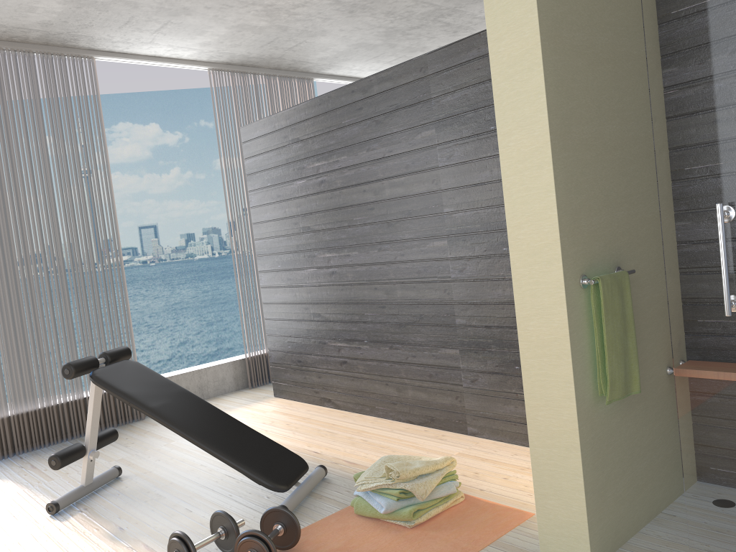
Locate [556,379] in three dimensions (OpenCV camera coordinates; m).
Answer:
(0.63, 0.34, 2.12)

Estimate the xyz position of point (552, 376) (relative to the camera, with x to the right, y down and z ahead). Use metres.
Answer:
(0.61, 0.33, 2.13)

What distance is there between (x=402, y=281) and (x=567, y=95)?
6.28ft

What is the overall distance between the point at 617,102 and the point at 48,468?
374 cm

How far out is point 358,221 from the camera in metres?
4.08

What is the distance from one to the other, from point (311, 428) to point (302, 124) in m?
2.04

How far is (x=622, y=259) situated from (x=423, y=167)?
1532 mm

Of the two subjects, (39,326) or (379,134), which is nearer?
(379,134)

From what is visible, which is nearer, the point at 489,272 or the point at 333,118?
the point at 489,272

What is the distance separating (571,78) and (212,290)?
1280 inches

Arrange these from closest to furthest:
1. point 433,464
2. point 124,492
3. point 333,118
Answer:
point 433,464
point 124,492
point 333,118

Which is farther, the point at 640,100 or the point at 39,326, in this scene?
the point at 39,326

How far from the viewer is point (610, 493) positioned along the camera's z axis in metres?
2.20

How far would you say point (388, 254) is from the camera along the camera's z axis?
3.91 m

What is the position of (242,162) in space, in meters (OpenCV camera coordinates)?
(-1.08, -0.98, 5.51)

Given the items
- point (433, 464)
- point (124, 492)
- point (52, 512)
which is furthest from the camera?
point (124, 492)

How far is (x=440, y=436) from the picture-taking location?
365cm

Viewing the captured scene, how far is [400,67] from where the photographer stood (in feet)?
11.9

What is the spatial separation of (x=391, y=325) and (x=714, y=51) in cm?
259

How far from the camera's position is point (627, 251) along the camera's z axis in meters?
2.34

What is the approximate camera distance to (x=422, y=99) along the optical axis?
355 centimetres

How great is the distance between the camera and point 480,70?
10.6 feet

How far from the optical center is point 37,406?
172 inches
